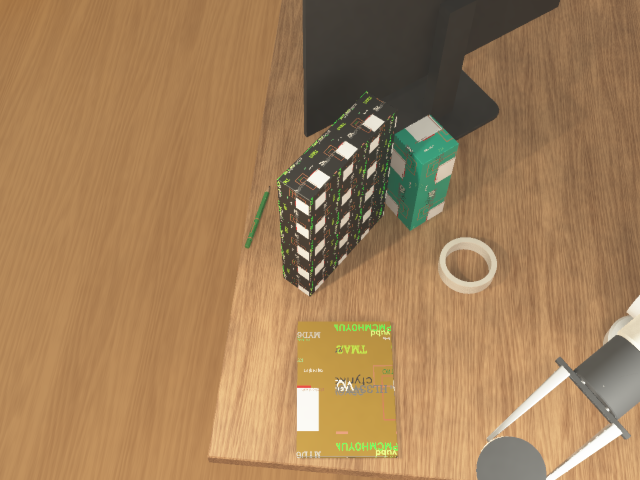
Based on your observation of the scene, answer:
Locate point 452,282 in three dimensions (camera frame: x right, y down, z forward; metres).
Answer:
(0.215, 0.069, 1.327)

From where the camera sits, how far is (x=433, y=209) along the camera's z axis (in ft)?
4.570

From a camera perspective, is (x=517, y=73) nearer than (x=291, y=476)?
Yes

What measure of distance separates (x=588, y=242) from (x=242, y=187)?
4.128 feet

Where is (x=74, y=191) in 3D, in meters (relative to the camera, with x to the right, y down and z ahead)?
(-0.728, -0.144, 2.422)

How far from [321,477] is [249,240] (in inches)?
33.42

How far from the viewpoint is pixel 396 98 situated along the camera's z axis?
1.543 meters

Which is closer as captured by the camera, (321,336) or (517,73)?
(321,336)

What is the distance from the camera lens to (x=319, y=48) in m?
1.201

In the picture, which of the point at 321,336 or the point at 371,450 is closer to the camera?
the point at 371,450

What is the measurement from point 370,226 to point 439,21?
354 mm

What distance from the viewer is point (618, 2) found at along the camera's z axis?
5.566 feet

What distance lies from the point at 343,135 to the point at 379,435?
1.450ft

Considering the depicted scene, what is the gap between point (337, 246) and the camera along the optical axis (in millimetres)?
1303

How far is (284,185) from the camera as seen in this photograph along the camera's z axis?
1111mm

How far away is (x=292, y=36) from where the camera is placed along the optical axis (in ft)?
5.377

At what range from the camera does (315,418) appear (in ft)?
3.994
